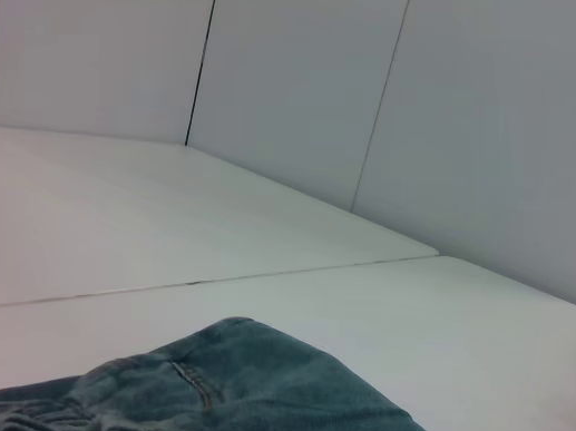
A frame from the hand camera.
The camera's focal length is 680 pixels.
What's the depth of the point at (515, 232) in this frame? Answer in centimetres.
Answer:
Approximately 90.9 centimetres.
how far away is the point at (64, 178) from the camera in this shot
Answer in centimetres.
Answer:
The camera is 84.9 centimetres from the point at (64, 178).
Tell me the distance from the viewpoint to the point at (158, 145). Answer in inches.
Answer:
It's roughly 48.7 inches from the lens.
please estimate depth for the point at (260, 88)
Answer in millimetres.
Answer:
Estimated at 1181 millimetres.
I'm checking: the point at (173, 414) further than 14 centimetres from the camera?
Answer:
yes
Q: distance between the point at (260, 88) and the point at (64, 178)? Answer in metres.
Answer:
Approximately 0.439 metres.
